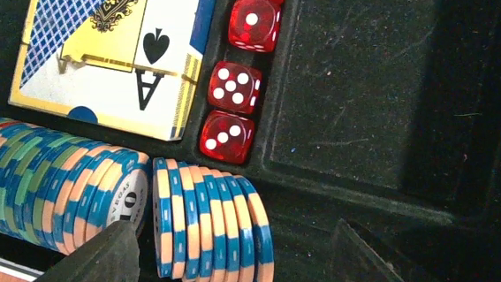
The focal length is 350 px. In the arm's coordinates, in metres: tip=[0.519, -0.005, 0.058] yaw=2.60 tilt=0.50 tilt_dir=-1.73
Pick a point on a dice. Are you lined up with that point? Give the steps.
Dice: at (226, 138)
Where the gripper would land: (236, 238)
Gap right in the image: about -0.007 m
Gap up in the image: about 0.029 m
Image right, in the arm's axes = (cos(yaw), sin(yaw)) = (cos(2.60), sin(2.60)) = (-0.857, 0.516)
Image up, in the arm's axes = (-sin(yaw), cos(yaw)) = (-0.516, -0.857)
Move = gap right * image right + gap up * image up = -0.007 * (-0.857, 0.516) + 0.029 * (-0.516, -0.857) = (-0.009, -0.028) m
Target = tip + move = (0.519, -0.005) + (-0.009, -0.028) = (0.510, -0.033) m
Length of the move = sqrt((-0.009)^2 + (-0.028)^2) = 0.029 m
Lined up (within 0.02 m)? 0.029 >= 0.02, so no
